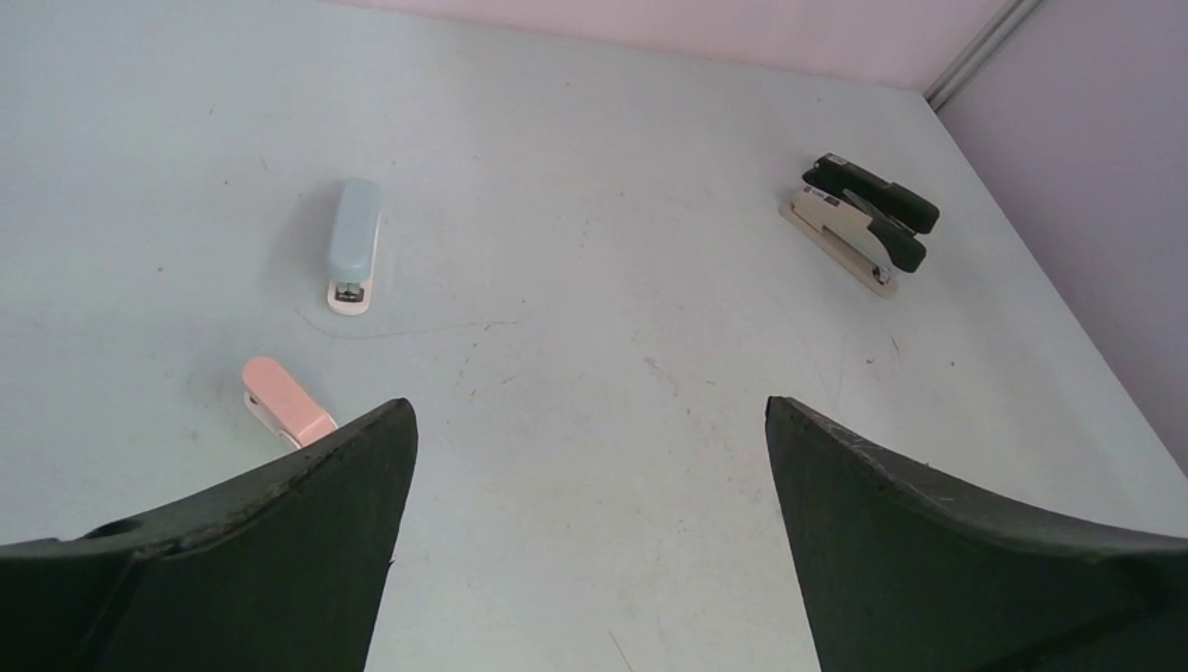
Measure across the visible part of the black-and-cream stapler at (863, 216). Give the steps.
Physical size: about 10.1 cm
Opposite edges: (835, 258), (887, 182)
Size in the image = sqrt((887 - 835)^2 + (258 - 182)^2) = 92 px
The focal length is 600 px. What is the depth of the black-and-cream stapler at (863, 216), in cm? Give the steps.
Distance = focal length * physical size / size in the image = 600 * 10.1 / 92 = 65.9 cm
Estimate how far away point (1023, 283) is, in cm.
73.8
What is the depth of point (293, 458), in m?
0.103
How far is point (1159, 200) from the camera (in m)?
0.698
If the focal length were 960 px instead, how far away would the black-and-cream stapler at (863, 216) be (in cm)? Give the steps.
Distance = focal length * physical size / size in the image = 960 * 10.1 / 92 = 105.4 cm
